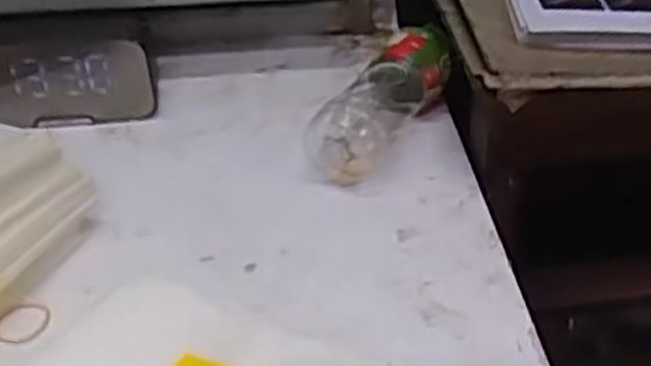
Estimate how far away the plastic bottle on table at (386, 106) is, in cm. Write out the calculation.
Opposite edges: (447, 38), (314, 170)
True span ≈ 14.2 cm
Span in pixels = sqrt((447 - 314)^2 + (170 - 38)^2) = 187 px
Focal length ≈ 880 px
Depth = focal length * true span / span in pixels = 880 * 14.2 / 187 = 66.8 cm
